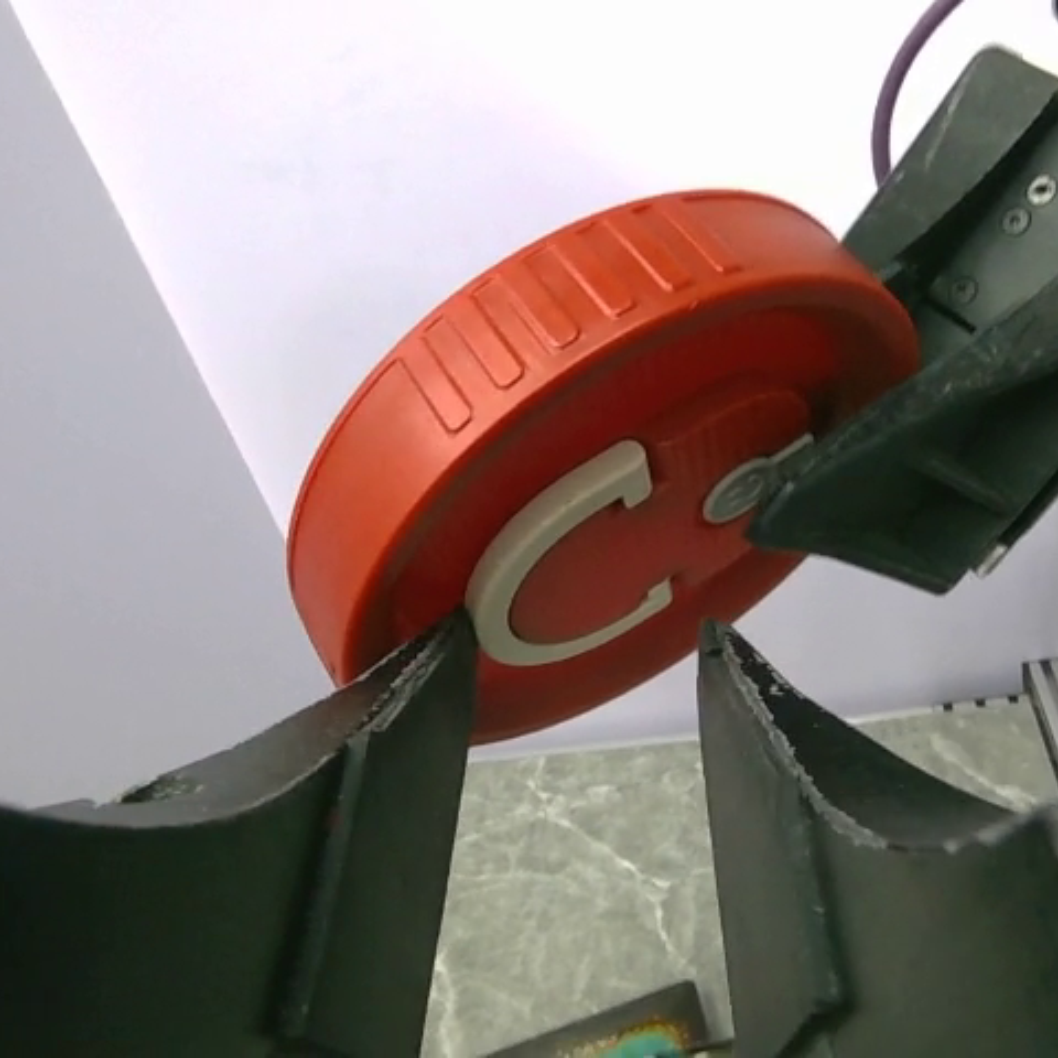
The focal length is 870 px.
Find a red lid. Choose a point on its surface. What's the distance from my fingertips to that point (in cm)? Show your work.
Where the fingertips would meet: pixel (588, 637), depth ≈ 14.9 cm
Red lid: pixel (541, 468), depth ≈ 12.7 cm
Forward = object depth - fingertip depth = 12.7 - 14.9 = -2.2 cm
Right of the fingertips ≈ -0.6 cm
Down from the fingertips ≈ -2.7 cm
Total distance = sqrt(forward^2 + right^2 + down^2) = sqrt((-2.2)^2 + (-0.6)^2 + (-2.7)^2) = 3.5 cm
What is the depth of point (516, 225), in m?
0.714
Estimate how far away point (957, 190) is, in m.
0.178
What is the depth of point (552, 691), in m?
0.175
